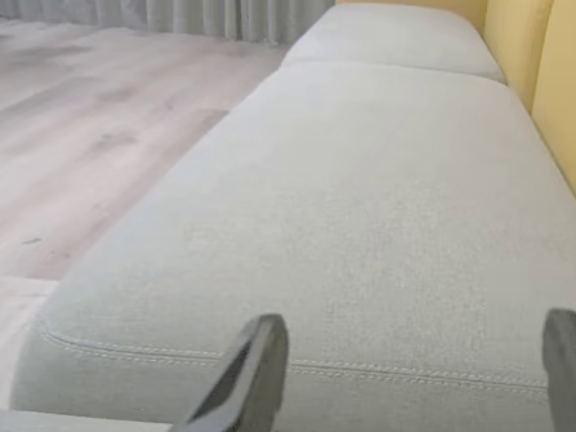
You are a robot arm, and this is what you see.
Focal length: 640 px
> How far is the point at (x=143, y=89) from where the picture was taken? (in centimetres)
263.1 cm
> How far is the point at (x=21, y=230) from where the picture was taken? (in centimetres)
148.0 cm
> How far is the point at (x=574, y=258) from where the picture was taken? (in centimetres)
61.9 cm
